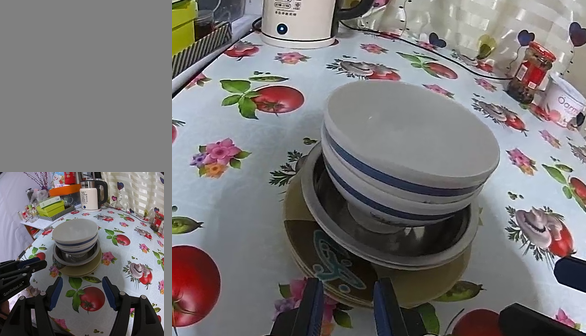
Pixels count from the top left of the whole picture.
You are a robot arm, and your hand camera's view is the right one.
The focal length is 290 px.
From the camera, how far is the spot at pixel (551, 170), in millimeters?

The camera is 411 millimeters from the spot at pixel (551, 170).

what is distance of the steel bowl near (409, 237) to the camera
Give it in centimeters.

Its depth is about 20.7 centimeters.

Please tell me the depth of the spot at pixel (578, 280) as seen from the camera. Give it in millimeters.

Estimated at 142 millimeters.

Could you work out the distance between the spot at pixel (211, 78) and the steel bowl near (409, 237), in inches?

Best guess: 13.8 inches.

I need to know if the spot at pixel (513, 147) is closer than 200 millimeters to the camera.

No.

